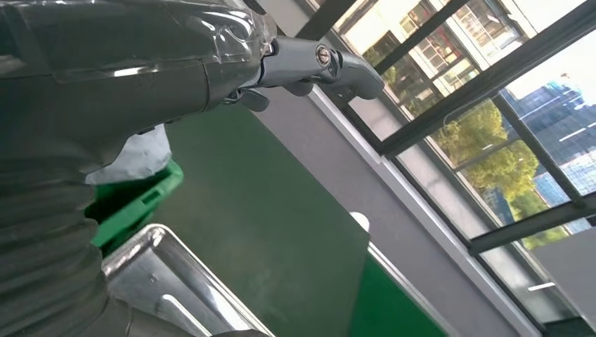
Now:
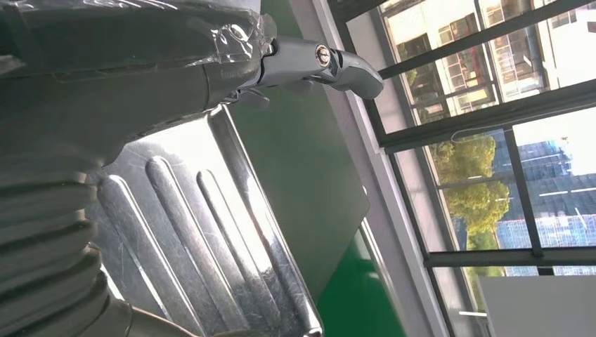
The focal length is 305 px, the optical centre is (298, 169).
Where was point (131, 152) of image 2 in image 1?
hidden
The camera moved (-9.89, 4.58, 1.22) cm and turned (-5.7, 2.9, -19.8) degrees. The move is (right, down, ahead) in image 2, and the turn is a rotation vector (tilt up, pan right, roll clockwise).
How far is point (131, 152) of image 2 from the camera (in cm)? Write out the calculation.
In image 1: hidden, so can't triangulate
Estimated depth ~ 25.8 cm
